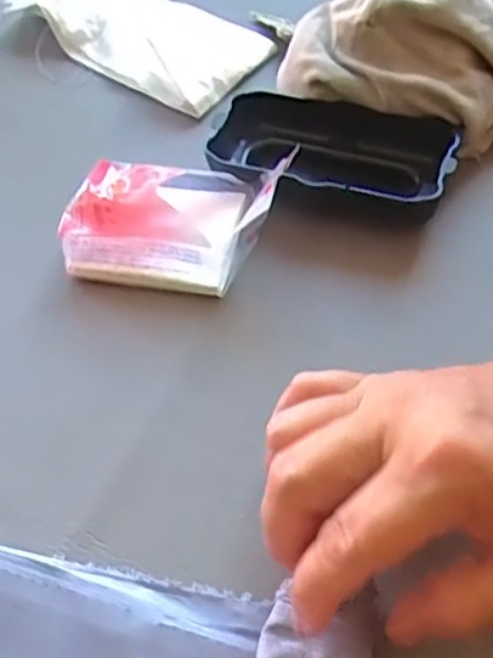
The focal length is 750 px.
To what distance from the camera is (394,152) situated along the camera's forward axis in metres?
0.364

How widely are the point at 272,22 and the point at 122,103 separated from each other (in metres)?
0.099

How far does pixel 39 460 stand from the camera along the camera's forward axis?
0.304 m

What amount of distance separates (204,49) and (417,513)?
30.9 centimetres

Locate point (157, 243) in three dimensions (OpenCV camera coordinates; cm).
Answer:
(-3.9, -3.7, 33.6)

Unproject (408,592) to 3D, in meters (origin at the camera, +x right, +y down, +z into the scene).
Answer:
(0.051, 0.083, 0.227)

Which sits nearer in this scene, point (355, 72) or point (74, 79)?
point (355, 72)

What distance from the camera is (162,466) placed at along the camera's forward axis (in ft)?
0.964

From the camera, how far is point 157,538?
0.905 ft

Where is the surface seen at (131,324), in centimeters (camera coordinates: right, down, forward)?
(-5.0, -0.2, 33.6)

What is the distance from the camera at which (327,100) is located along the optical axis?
0.363 metres

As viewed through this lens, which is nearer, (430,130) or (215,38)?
(430,130)

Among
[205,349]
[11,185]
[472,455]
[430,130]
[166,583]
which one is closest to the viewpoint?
[472,455]

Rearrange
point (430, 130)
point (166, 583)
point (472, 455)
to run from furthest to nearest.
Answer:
point (430, 130) > point (166, 583) > point (472, 455)

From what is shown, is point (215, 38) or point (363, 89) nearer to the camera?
point (363, 89)

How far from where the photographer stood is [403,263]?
33.8cm

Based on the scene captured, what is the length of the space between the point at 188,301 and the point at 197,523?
0.338ft

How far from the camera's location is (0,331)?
0.343 meters

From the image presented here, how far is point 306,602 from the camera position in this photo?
0.702 ft

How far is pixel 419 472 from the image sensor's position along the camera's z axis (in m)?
0.200

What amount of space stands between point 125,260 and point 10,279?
0.059 meters

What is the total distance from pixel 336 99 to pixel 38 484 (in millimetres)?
219

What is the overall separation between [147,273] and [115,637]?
0.156 metres
